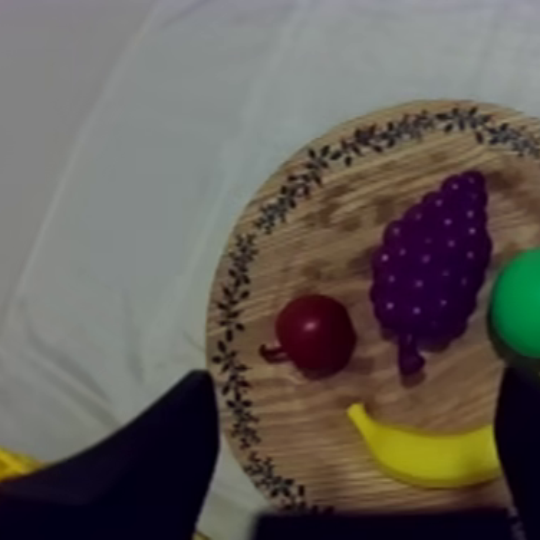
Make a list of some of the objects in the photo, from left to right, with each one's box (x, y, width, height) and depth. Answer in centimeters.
red toy apple: [260, 294, 96, 79], 35.1 cm
purple toy grapes: [371, 171, 122, 204], 32.6 cm

